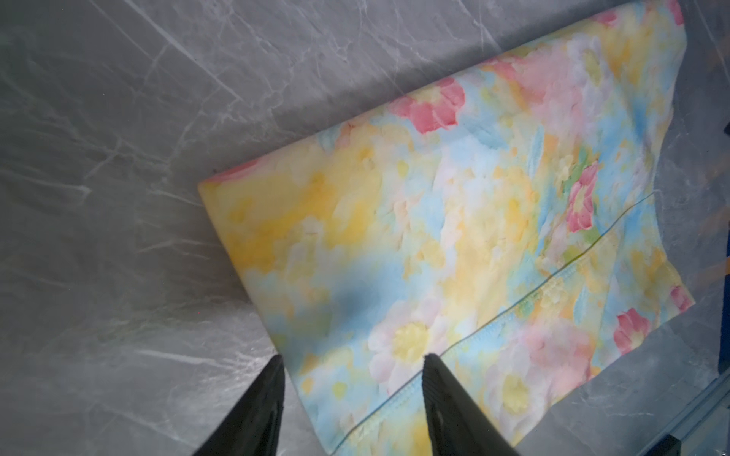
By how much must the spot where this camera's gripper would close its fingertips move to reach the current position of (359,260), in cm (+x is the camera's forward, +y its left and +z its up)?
(1.7, -0.2, 3.6)

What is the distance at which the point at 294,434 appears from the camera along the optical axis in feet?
0.47

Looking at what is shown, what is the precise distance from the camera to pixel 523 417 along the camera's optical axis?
0.559 feet

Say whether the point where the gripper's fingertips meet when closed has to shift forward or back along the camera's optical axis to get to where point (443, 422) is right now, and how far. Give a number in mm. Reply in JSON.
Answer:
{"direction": "back", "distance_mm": 17}

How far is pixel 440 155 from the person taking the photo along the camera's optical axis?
0.397 ft

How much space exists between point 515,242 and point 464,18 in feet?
0.44

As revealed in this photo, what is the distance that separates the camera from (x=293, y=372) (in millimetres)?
105

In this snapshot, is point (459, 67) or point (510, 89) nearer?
point (510, 89)

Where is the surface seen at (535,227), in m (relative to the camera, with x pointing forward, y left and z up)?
(0.157, -0.110, -0.002)

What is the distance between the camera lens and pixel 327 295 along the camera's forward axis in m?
0.11

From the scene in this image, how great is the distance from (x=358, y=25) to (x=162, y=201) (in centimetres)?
12.7

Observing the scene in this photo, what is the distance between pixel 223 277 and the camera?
4.82 inches

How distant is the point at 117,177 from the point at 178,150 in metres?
0.03

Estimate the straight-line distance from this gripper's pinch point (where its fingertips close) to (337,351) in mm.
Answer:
19

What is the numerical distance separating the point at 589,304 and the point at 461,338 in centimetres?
12.6

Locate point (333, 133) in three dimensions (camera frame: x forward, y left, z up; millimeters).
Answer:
(111, 10, 37)

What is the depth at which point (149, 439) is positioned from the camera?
11.6cm

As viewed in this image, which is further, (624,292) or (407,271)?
(624,292)

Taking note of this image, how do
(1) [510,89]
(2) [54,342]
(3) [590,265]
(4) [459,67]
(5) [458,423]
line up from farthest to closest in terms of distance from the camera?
(3) [590,265], (4) [459,67], (1) [510,89], (2) [54,342], (5) [458,423]

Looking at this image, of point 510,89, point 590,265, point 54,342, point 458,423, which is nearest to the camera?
point 458,423

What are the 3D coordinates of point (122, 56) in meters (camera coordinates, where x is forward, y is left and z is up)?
(0.103, 0.094, 0.063)

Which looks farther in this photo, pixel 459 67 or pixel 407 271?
pixel 459 67

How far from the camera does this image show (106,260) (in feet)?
0.35

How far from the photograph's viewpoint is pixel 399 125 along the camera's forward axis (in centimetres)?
11.7

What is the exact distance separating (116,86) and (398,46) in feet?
0.44

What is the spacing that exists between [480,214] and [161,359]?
0.547 feet

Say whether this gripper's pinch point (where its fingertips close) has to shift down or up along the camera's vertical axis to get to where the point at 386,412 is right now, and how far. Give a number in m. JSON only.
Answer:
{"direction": "down", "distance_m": 0.037}
